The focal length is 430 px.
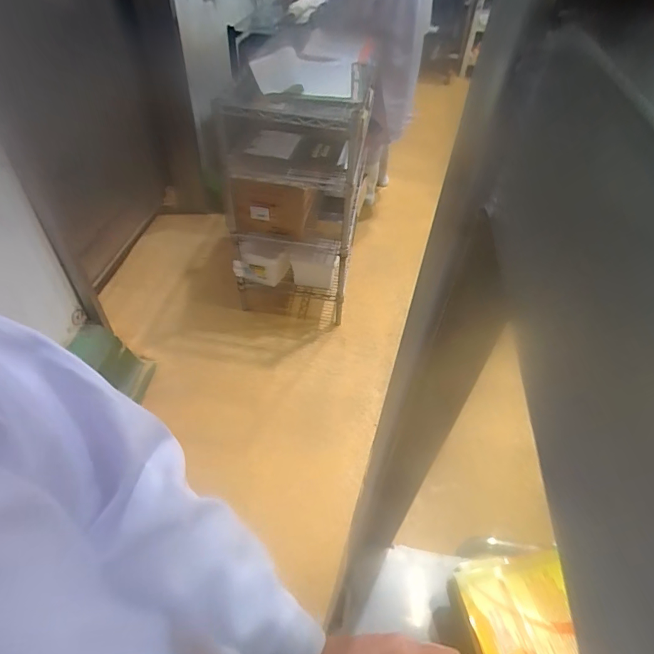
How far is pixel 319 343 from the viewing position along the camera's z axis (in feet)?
6.165

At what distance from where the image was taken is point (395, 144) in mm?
2470

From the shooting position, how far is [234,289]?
6.285ft

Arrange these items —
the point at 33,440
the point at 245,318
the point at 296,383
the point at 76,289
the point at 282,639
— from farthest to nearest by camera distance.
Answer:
the point at 245,318
the point at 296,383
the point at 76,289
the point at 282,639
the point at 33,440

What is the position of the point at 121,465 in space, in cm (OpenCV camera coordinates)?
(-15.7, 10.5, 33.2)

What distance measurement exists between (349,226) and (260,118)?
0.488 m

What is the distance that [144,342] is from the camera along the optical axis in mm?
1755

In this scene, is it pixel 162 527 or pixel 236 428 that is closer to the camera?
pixel 162 527

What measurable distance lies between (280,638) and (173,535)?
11.8 cm

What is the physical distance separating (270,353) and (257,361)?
0.209ft

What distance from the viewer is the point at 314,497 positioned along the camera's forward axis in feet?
4.587

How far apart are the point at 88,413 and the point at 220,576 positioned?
169mm

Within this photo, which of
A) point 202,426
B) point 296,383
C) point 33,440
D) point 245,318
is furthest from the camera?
point 245,318

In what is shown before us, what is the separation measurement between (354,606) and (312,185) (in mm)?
1345

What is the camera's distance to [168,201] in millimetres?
2642

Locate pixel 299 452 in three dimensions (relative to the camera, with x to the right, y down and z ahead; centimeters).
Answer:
(-9.8, 44.2, 152.7)

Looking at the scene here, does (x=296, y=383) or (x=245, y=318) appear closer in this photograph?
(x=296, y=383)

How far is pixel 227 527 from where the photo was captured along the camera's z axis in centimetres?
38.7

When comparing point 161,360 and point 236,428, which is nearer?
point 236,428

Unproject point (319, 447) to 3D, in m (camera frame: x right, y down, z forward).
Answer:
(-0.025, 0.426, 1.533)

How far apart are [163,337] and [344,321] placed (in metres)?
0.844

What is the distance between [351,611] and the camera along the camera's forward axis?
44.7cm

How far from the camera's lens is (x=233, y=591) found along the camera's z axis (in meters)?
0.350
